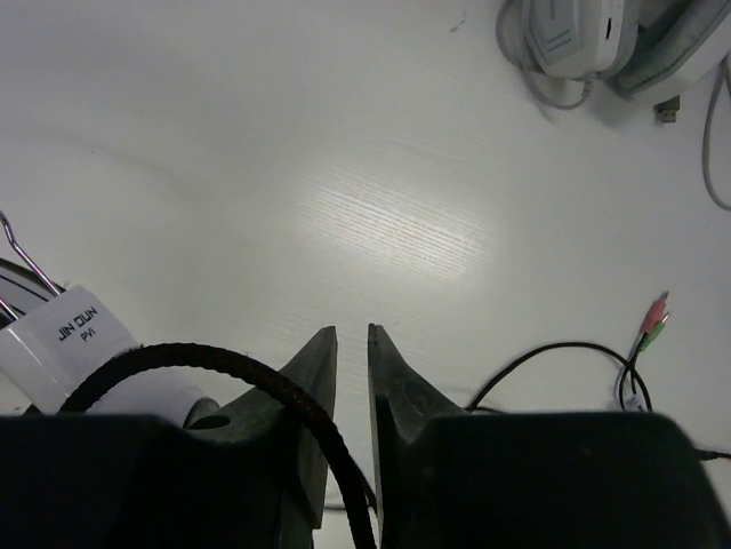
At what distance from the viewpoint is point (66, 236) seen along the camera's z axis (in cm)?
32.4

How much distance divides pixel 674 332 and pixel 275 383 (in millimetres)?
460

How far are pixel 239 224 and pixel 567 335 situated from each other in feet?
0.982

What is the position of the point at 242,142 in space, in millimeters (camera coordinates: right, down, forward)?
(-99, -107, 355)

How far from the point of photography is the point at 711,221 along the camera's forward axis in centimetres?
44.5

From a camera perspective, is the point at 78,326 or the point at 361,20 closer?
the point at 78,326

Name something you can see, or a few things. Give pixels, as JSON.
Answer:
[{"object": "black braided cable", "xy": [171, 355]}]

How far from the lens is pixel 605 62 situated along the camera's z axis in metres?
0.354

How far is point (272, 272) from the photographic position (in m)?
0.354

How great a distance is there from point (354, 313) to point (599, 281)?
0.758 ft

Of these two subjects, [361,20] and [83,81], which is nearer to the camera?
[83,81]

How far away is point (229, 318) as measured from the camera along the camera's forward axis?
0.345 meters

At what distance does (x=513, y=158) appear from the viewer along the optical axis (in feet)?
1.328

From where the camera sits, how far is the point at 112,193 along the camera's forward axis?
0.333 meters

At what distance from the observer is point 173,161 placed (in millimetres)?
343

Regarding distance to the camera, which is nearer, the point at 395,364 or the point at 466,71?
the point at 395,364

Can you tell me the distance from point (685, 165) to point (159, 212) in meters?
0.488

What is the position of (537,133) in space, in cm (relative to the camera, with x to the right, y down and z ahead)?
(15.5, -13.2, 41.1)
